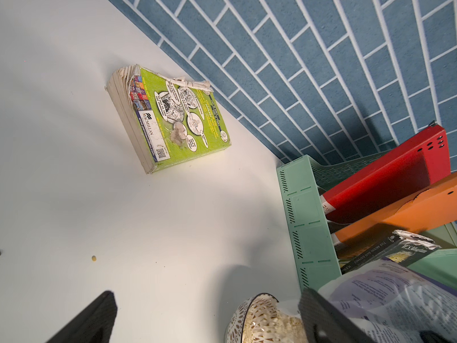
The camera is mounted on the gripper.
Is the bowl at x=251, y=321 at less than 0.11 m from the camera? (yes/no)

no

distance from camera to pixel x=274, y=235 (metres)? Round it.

0.43 m

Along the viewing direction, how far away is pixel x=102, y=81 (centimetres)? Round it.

25 cm

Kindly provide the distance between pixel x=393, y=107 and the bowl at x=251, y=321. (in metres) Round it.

0.54 m

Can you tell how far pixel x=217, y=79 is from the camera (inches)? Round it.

17 in

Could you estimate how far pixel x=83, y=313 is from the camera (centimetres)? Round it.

7 cm

